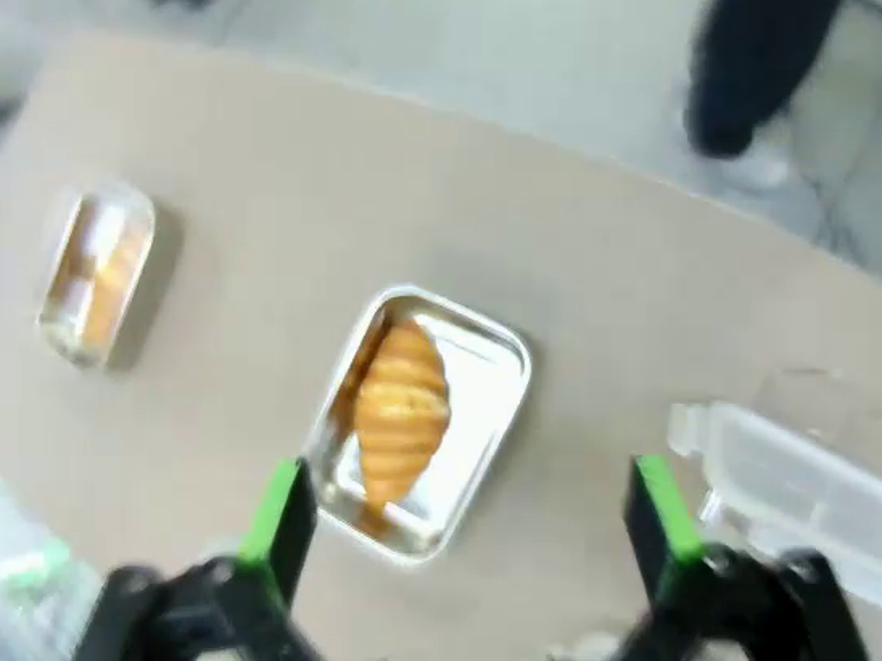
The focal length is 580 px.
how big is the croissant lengthwise
Use centimetres.
approx. 12.4 cm
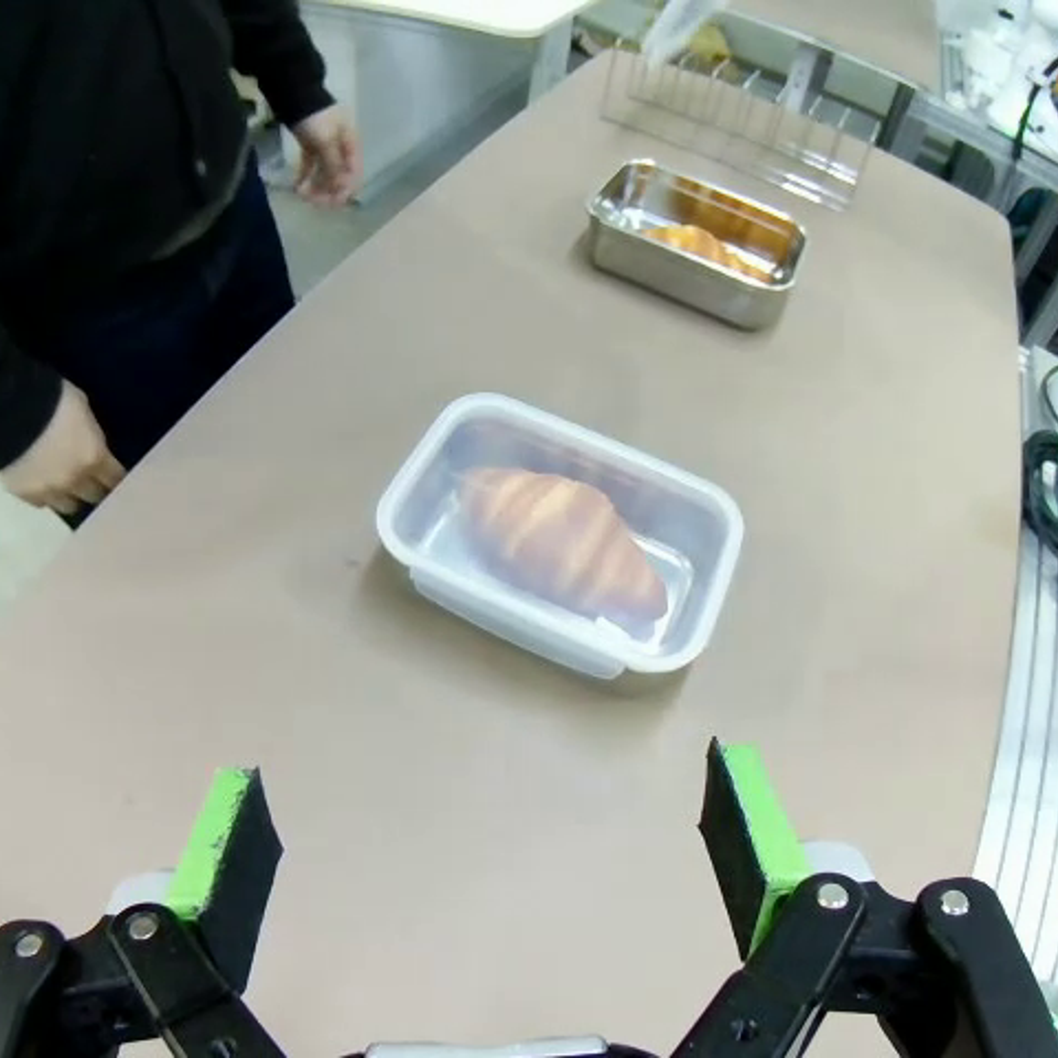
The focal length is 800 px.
how big is the container located at (682,519) lengthwise
Use centimetres.
approx. 19.8 cm
